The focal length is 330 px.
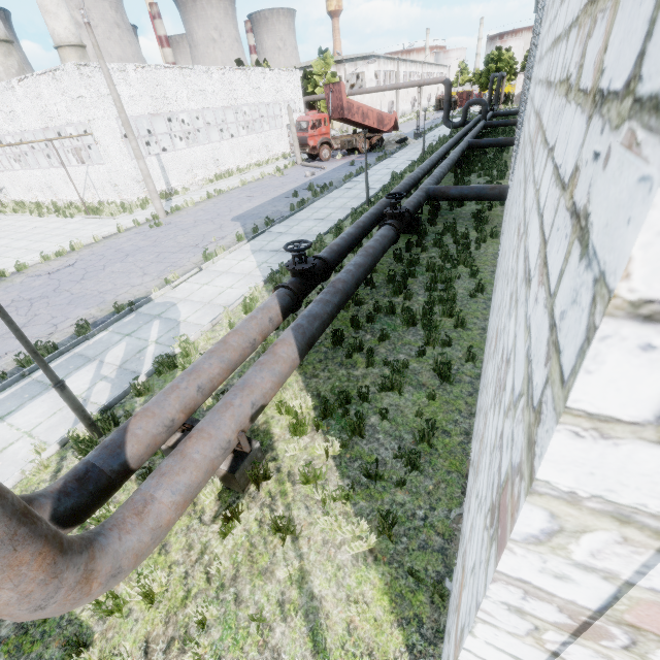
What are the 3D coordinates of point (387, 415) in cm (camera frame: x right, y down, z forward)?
(95, 142, 549)

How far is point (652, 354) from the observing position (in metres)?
0.55

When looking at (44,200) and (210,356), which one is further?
(44,200)

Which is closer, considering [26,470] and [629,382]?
[629,382]

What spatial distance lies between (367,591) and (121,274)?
13.2m

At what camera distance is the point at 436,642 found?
10.8 ft

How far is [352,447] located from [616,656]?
4246 mm

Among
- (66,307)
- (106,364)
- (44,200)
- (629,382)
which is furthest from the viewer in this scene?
(44,200)

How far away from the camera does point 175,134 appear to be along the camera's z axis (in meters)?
34.5

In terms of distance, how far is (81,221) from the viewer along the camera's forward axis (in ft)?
69.4

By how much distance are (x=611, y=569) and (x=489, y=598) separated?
22.1 inches

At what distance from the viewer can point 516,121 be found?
103 ft

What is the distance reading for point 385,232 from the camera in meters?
9.49

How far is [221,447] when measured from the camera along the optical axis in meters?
4.17

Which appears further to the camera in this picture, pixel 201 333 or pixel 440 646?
pixel 201 333

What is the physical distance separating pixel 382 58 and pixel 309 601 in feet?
238

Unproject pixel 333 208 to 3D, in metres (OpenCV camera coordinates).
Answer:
(0.19, -6.24, 16.98)

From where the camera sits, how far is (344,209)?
16594 mm

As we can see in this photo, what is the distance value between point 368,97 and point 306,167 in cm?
3764

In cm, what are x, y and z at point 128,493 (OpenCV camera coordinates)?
(-306, 248, 501)

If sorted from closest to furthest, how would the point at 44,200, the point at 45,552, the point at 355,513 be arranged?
the point at 45,552 < the point at 355,513 < the point at 44,200

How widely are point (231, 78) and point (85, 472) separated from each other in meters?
35.4

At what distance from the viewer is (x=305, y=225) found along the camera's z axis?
15.2 meters
